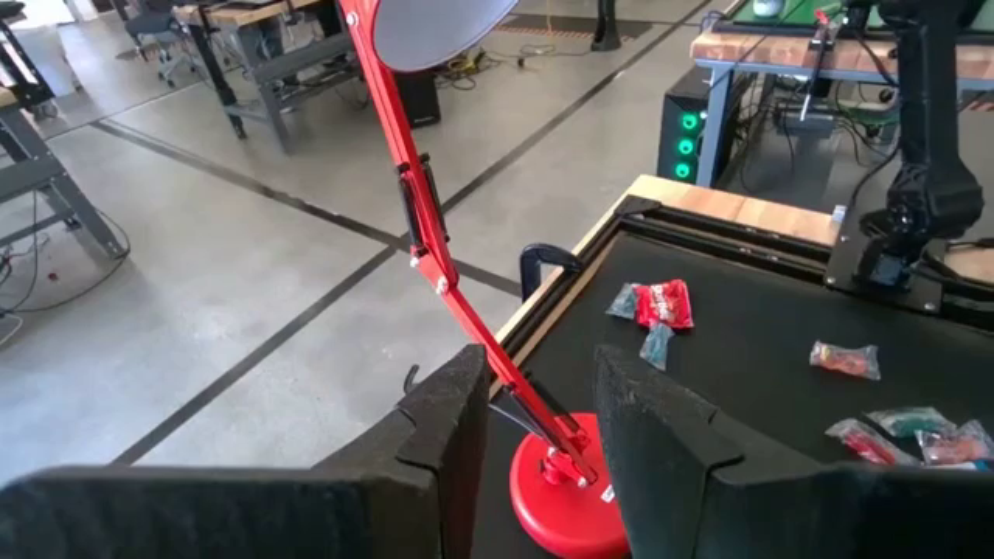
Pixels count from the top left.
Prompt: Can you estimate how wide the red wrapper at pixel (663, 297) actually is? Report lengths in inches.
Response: 2.6 in

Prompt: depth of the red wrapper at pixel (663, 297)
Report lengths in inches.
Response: 26.9 in

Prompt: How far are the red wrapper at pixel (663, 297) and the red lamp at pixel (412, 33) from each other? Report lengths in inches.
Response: 20.1 in

